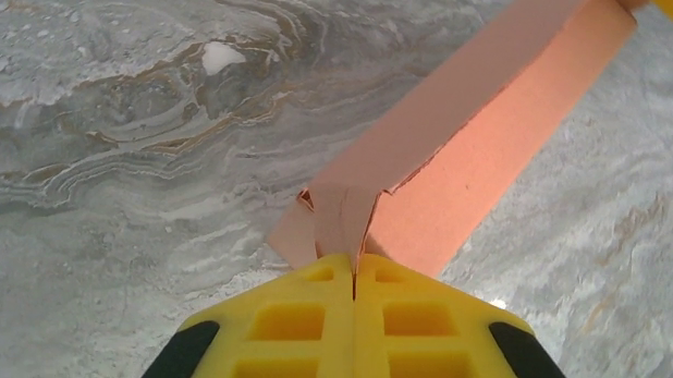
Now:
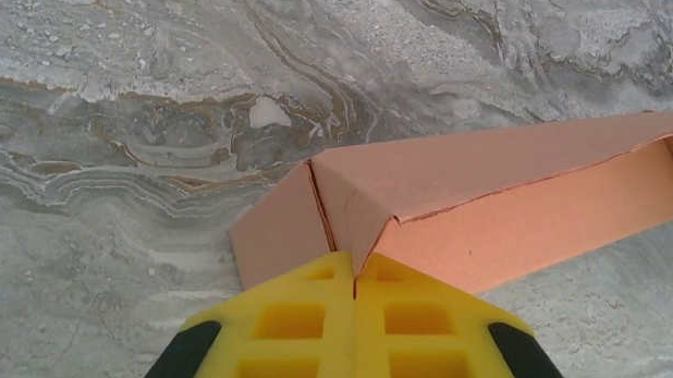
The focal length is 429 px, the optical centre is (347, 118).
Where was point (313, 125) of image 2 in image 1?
[266, 53]
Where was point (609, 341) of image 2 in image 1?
[588, 154]
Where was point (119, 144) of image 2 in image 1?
[93, 133]
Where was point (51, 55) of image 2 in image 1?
out of view
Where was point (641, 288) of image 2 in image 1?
[612, 99]
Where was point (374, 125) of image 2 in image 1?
[325, 33]
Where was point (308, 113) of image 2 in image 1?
[259, 43]
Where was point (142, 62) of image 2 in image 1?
[81, 50]
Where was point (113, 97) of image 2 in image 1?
[69, 92]
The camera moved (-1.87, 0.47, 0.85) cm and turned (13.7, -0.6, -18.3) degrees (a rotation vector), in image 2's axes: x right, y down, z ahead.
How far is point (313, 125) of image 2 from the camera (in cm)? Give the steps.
In image 1: (266, 53)
Lens distortion: small
Without the rotation = (266, 53) rotated by (-13.7, 0.6, 18.3) degrees = (280, 133)
Parallax in x = 280 - 313 = -33 px
Pixels from centre = 280 - 347 = -67 px
Depth = (focal length × move right - pixels from centre × move ahead) / parallax = (429 × (-1.87) - (-67) × 0.85) / (-33) = (-802.23 - (-56.95)) / (-33) = -745.28 / (-33) = 22.6 cm
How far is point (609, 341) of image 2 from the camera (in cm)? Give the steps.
In image 1: (588, 154)
Lens distortion: small
Without the rotation = (588, 154) rotated by (-13.7, 0.6, 18.3) degrees = (569, 343)
Parallax in x = 569 - 609 = -40 px
Pixels from centre = 569 - 347 = 222 px
Depth = (focal length × move right - pixels from centre × move ahead) / parallax = (429 × (-1.87) - 222 × 0.85) / (-40) = (-802.23 - 188.7) / (-40) = -990.93 / (-40) = 24.8 cm
